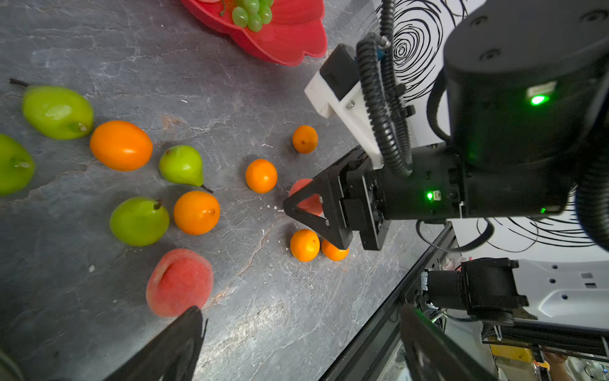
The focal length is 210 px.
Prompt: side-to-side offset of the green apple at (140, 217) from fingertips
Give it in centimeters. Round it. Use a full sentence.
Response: The lateral move that lines the hand up with the green apple at (140, 217) is 10 cm to the left.

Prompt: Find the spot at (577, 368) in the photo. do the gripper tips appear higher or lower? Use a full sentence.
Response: The gripper tips are higher in the photo.

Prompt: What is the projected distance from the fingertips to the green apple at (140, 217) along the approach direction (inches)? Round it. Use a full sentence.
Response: Projected onto the approach axis, the distance from the fingertips to the green apple at (140, 217) comes to 2 in.

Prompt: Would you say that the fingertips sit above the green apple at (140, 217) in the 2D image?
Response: No.

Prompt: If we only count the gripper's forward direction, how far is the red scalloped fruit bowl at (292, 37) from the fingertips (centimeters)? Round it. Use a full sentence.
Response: Ignoring sideways offset, the red scalloped fruit bowl at (292, 37) is ahead of the fingertips along the gripper's axis by 30 cm.

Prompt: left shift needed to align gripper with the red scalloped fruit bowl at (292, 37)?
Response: Yes.

